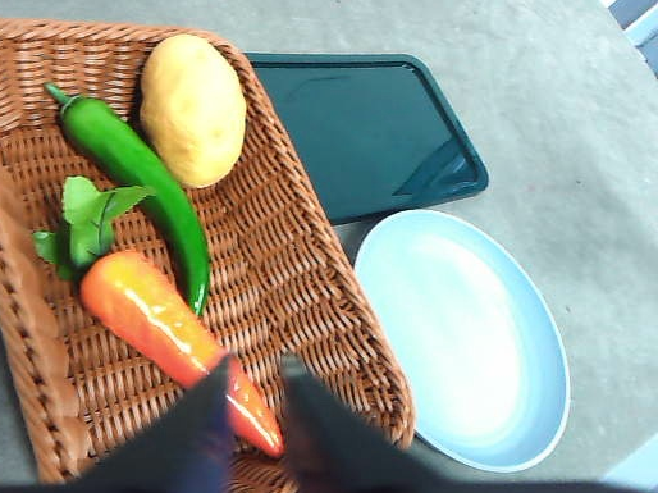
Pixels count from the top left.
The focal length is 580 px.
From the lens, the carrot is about 11.6 inches away.
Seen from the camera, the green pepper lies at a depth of 13.3 inches.
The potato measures 2.6 inches across.
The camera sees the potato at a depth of 13.2 inches.
